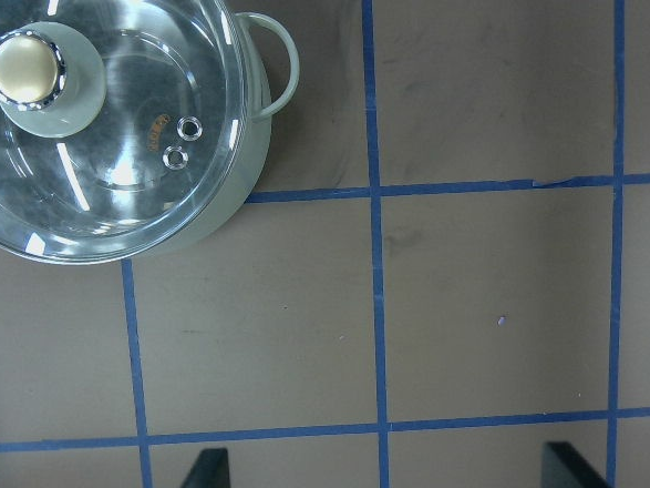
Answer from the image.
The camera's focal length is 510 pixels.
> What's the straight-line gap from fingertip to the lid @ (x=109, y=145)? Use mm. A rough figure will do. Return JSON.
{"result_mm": 342}
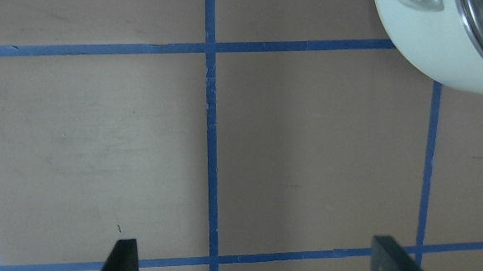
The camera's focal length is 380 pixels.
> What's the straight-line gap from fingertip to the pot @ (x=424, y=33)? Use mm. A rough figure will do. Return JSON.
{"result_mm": 229}
